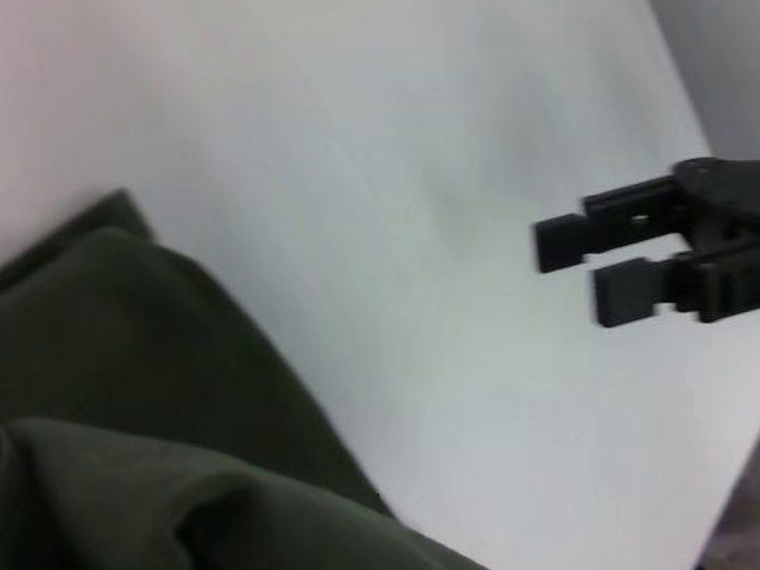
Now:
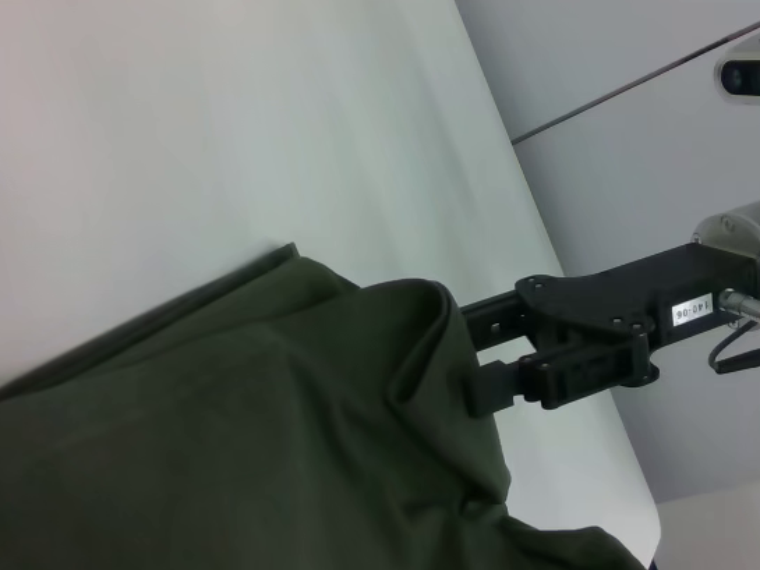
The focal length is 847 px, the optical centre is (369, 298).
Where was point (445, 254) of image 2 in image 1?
[442, 84]
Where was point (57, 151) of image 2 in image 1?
out of view
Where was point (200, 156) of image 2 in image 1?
out of view
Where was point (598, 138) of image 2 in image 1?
out of view
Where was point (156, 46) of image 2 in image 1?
out of view
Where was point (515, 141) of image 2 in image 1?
out of view
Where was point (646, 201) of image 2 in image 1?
out of view
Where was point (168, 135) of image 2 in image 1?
out of view
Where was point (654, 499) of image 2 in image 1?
out of view
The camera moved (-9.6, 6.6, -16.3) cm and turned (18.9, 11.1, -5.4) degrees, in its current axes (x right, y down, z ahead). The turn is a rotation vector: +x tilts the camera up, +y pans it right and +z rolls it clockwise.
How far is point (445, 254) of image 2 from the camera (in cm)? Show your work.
Match in image 1: (442, 84)
Lens distortion: small
With the camera's turn undone = (442, 84) rotated by (-18.9, -11.1, 5.4) degrees = (283, 368)
Shift in x = 283 - 445 = -162 px
Pixels from centre = 283 - 369 = -86 px
Depth = (focal length × move right - pixels from centre × move ahead) / shift = (847 × (-9.6) - (-86) × (-16.3)) / (-162) = (-8131.2 - 1401.8) / (-162) = -9533 / (-162) = 58.8 cm
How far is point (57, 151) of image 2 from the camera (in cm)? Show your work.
Match in image 1: out of view, so can't triangulate
Depth ≈ 31.4 cm
